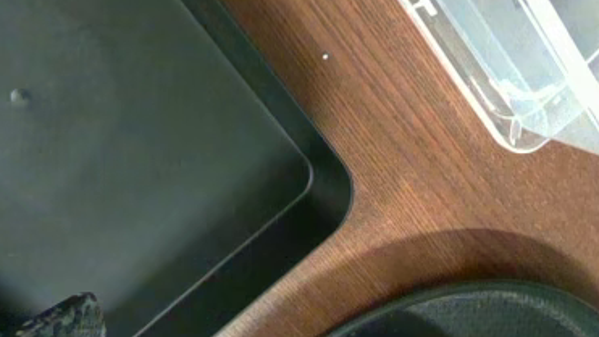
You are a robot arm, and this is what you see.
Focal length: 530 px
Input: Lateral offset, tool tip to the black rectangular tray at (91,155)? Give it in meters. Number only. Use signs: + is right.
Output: -0.129
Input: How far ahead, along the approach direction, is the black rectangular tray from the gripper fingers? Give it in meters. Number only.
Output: 0.147
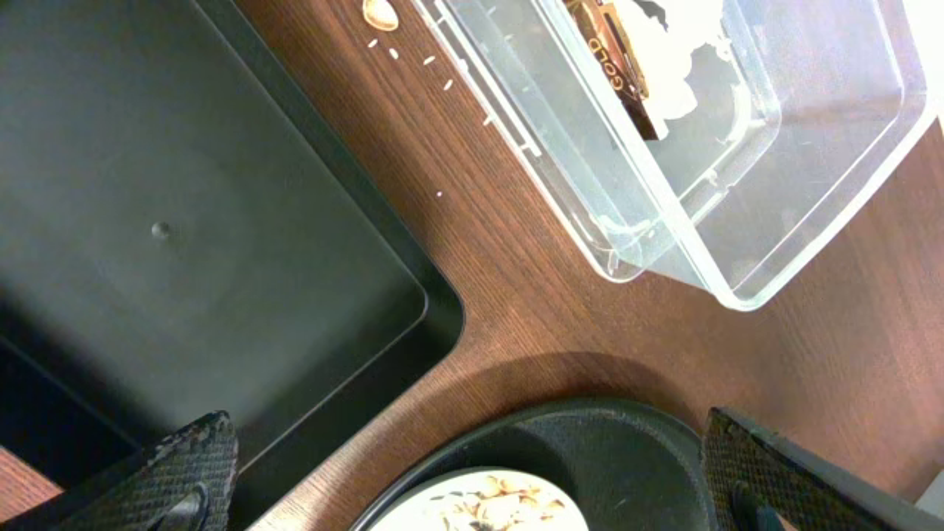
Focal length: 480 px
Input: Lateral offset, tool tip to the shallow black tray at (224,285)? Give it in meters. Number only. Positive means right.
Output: -0.129
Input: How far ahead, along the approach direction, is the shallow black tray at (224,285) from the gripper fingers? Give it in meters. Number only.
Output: 0.147
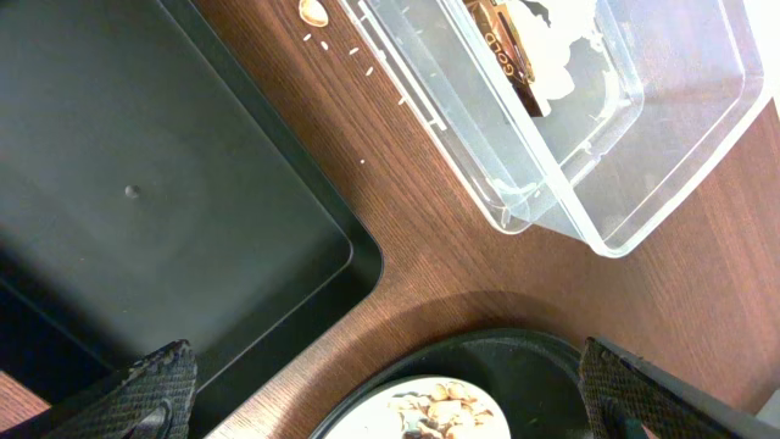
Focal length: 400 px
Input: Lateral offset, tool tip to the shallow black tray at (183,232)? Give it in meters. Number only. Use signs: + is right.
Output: -0.130
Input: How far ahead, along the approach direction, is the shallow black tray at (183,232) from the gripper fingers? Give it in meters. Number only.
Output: 0.148
